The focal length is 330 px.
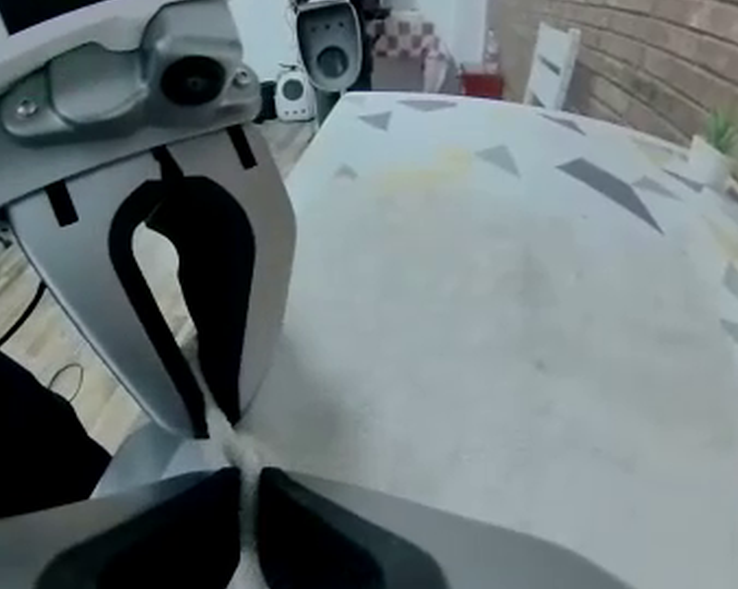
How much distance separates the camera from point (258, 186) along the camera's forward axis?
0.113m

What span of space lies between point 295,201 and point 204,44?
191mm

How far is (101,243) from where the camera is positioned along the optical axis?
0.073m

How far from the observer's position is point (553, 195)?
0.281 meters

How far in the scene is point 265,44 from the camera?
7.401ft

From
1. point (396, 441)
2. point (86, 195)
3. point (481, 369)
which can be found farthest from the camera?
point (481, 369)

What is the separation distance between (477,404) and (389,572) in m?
0.103

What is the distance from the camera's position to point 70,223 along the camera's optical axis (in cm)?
6.7

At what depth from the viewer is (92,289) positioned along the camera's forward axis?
0.072m

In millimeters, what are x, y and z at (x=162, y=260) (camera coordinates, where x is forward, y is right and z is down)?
(1373, -971, -180)

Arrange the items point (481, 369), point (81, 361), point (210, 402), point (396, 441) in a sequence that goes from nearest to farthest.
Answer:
point (210, 402) → point (396, 441) → point (481, 369) → point (81, 361)

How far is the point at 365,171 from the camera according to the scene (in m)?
0.294

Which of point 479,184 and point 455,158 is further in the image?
point 455,158

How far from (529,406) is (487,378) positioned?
0.87 inches

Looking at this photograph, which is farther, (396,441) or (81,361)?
(81,361)

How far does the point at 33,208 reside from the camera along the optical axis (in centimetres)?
5.8

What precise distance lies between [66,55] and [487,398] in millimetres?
192

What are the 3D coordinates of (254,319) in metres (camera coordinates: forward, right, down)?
(0.113, -0.040, 0.009)

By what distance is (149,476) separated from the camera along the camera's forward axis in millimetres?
102

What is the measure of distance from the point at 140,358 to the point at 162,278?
1.478m

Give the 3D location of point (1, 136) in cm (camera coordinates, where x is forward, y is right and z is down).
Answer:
(4.8, -9.2, -4.7)

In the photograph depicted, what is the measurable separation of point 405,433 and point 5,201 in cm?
15.9

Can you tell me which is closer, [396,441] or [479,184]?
[396,441]
